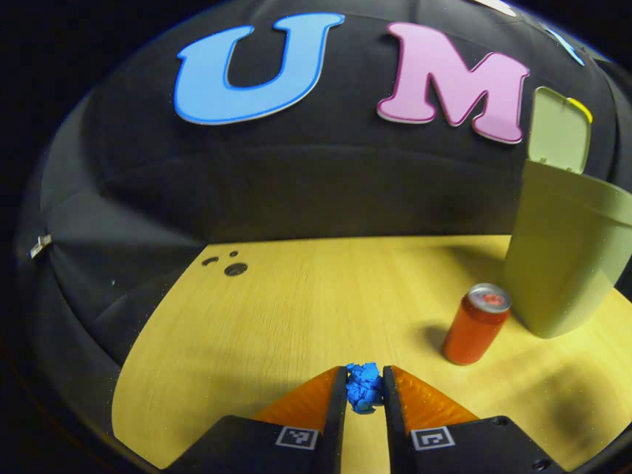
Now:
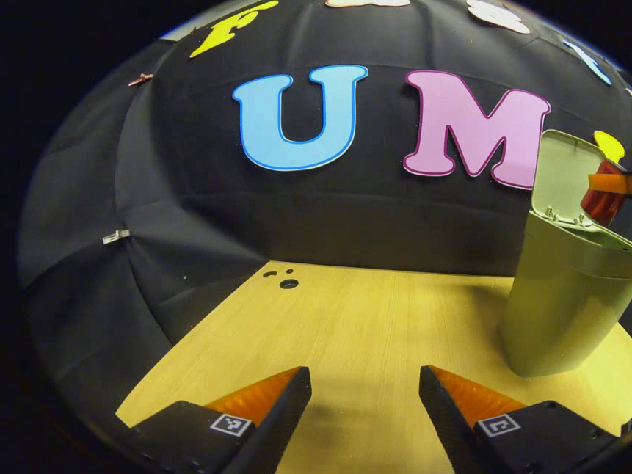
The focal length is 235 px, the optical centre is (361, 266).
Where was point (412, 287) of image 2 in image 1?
[388, 255]
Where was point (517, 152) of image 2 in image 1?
[498, 107]
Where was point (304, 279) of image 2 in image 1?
[254, 261]
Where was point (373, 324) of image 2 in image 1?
[361, 305]
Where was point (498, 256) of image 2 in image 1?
[478, 212]
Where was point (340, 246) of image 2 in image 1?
[296, 214]
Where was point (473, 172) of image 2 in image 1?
[455, 121]
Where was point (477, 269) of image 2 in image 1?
[452, 229]
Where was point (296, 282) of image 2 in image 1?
[244, 265]
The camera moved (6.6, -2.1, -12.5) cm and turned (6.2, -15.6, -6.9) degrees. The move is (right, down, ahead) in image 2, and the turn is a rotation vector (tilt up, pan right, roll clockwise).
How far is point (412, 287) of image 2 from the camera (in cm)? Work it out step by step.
In image 1: (388, 255)
Lens distortion: small
Corrected for the turn = (388, 255) rotated by (-6.2, 15.6, 6.9) degrees = (456, 288)
Parallax in x = 456 − 412 = 44 px
Pixels from centre = 456 − 361 = 95 px
Depth = (focal length × move right − pixels from centre × move ahead) / parallax = (235 × 6.6 − 95 × (-12.5)) / 44 = (1551 − (-1187.5)) / 44 = 2738.5 / 44 = 62.2 cm
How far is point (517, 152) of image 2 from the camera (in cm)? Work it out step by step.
In image 1: (498, 107)
Lens distortion: too large to triangulate
Estimated depth ≈ 40.4 cm
